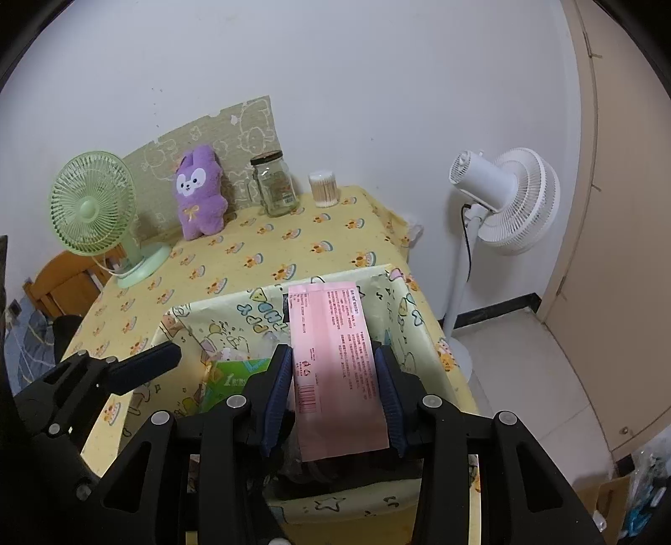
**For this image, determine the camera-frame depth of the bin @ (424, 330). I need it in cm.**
about 13.7 cm

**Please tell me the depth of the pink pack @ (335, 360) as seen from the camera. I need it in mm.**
about 116 mm

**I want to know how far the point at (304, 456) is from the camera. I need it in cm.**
about 9.7 cm

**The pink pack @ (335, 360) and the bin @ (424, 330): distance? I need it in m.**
about 0.054 m

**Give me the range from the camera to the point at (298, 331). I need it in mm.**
about 126 mm

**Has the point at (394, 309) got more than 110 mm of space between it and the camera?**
yes

